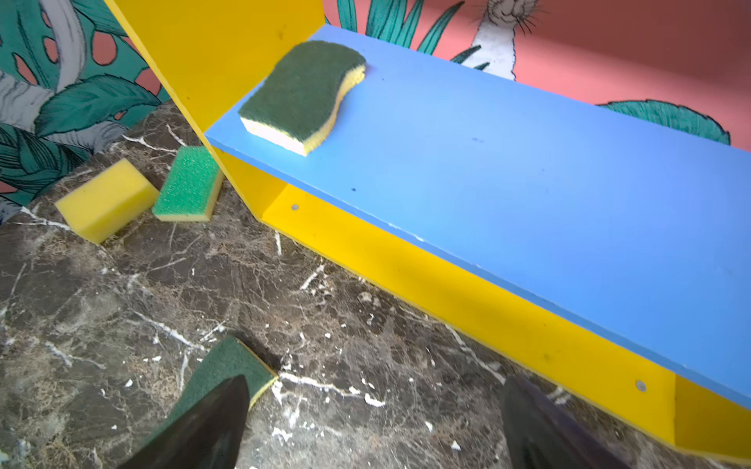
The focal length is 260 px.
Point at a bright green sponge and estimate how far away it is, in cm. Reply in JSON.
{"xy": [189, 194], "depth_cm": 36.3}
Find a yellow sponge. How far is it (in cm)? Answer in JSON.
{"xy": [97, 209], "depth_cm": 34.2}
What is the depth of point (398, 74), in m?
0.271
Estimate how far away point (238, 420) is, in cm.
8.8
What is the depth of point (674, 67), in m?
0.343
